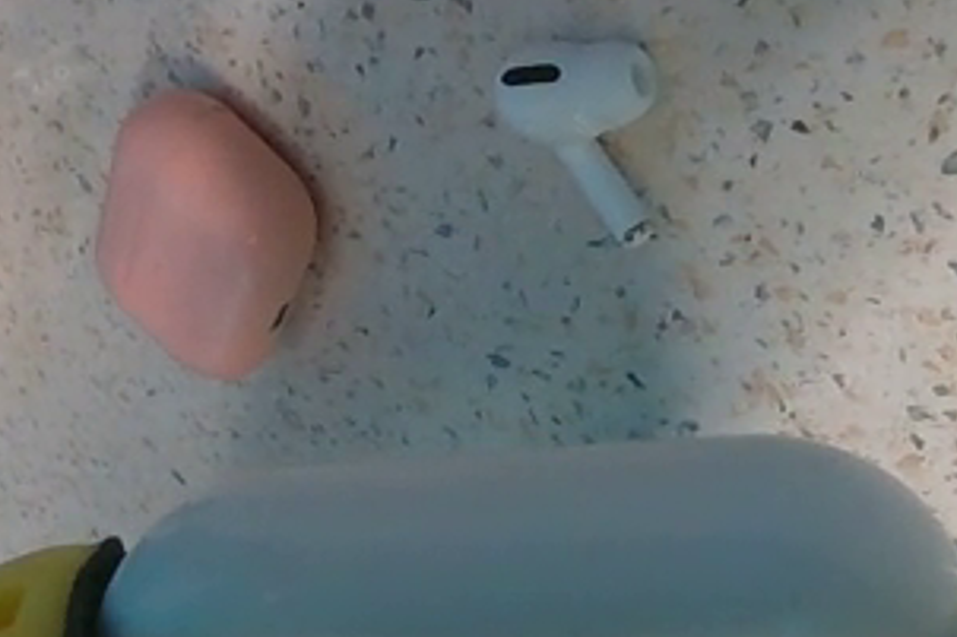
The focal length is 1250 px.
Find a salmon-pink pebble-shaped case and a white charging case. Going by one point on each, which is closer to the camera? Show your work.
Salmon-pink pebble-shaped case: pixel (210, 229), depth ≈ 22.7 cm
White charging case: pixel (540, 616), depth ≈ 7.3 cm
Depths: 7.3 < 22.7
Answer: white charging case
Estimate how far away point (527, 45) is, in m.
0.189
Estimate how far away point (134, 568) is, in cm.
8.0
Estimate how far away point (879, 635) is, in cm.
7.3
